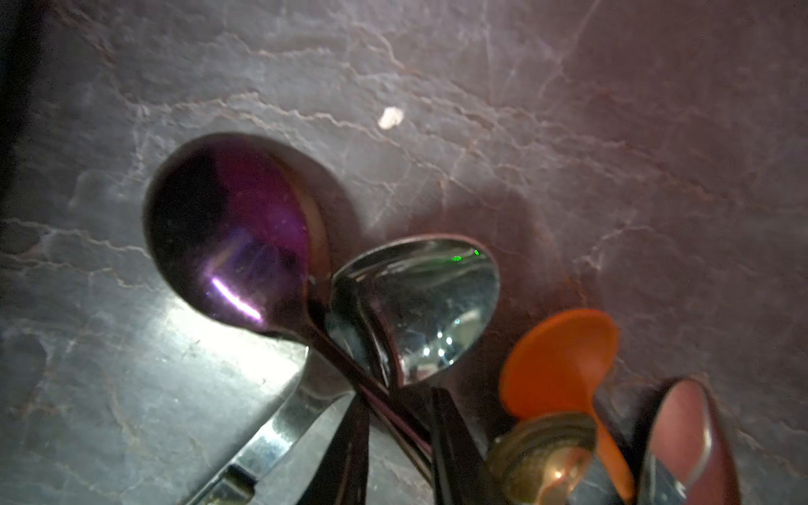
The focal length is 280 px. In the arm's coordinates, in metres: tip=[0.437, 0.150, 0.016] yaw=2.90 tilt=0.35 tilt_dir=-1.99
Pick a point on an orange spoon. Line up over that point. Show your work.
Orange spoon: pixel (559, 362)
Where the gripper would land: (400, 409)
Error right in the image ≈ 0.051 m
Error up in the image ≈ 0.017 m
Image right, in the arm's axes = (cos(yaw), sin(yaw)) = (cos(2.90), sin(2.90)) = (-0.971, 0.239)
Image up, in the arm's axes = (-sin(yaw), cos(yaw)) = (-0.239, -0.971)
Move = error right · image right + error up · image up = 0.051 · (-0.971, 0.239) + 0.017 · (-0.239, -0.971) = (-0.054, -0.004) m
New position = tip + move = (0.437, 0.150) + (-0.054, -0.004) = (0.383, 0.146) m
Distance to move = √((-0.054)² + (-0.004)²) = 0.054 m
Lined up to begin with (within 0.02 m)? 0.054 ≥ 0.02, so no
